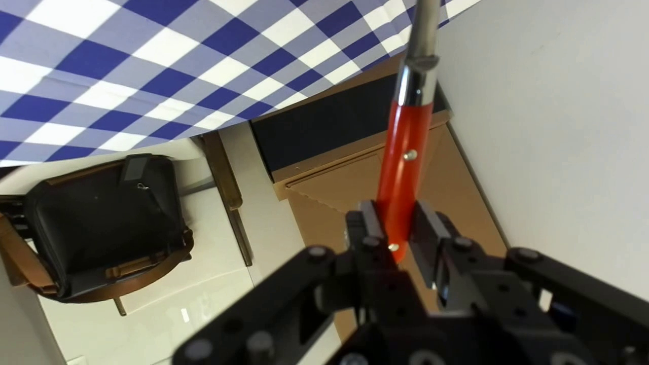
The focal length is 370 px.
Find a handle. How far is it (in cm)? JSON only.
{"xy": [411, 118], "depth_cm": 13.1}
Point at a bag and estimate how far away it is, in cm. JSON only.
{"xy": [98, 214], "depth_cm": 98.2}
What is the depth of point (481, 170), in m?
1.021
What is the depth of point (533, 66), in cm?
72.9
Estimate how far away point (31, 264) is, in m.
0.844
